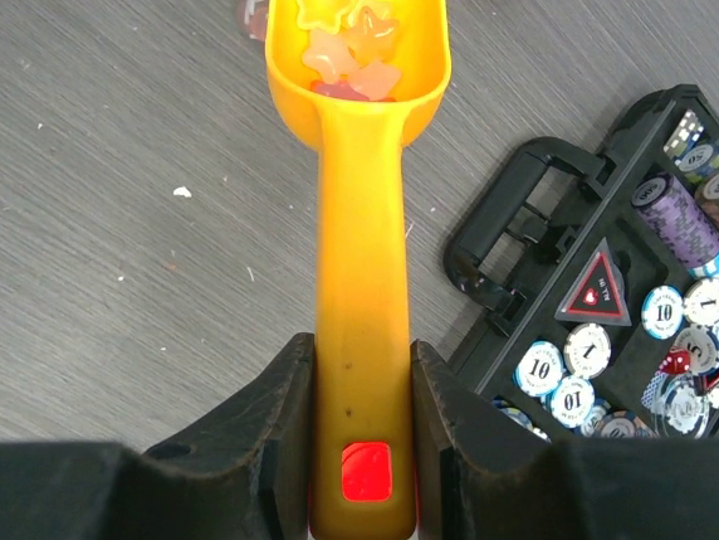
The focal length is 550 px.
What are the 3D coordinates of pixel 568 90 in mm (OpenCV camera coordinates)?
(166, -142, 428)

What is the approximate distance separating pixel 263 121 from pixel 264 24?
5.8cm

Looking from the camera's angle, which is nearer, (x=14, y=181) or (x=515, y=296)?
(x=14, y=181)

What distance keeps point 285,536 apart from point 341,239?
7.2cm

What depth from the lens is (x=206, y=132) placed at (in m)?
0.34

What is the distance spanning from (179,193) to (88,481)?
323 mm

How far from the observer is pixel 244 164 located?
1.144 ft

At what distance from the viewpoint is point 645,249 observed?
403mm

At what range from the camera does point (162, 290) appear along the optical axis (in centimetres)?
33.7

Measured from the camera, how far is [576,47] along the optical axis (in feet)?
1.40

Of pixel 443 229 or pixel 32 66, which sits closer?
pixel 32 66

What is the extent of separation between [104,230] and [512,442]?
1.004 ft

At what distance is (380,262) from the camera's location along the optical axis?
133mm

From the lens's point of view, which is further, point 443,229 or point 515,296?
point 443,229

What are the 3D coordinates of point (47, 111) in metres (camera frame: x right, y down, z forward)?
(-0.176, -0.089, 0.311)

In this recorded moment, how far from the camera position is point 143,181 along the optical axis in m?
0.33

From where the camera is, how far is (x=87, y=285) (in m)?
0.32

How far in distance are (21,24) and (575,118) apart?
0.38m

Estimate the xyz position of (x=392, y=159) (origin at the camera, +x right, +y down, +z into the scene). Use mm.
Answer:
(9, -30, 148)

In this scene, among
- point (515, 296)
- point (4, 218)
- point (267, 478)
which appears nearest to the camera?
point (267, 478)

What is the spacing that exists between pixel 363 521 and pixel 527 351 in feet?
0.92

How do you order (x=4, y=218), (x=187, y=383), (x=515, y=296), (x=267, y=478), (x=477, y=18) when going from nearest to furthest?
(x=267, y=478) < (x=4, y=218) < (x=187, y=383) < (x=515, y=296) < (x=477, y=18)

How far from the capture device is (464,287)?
0.38 m
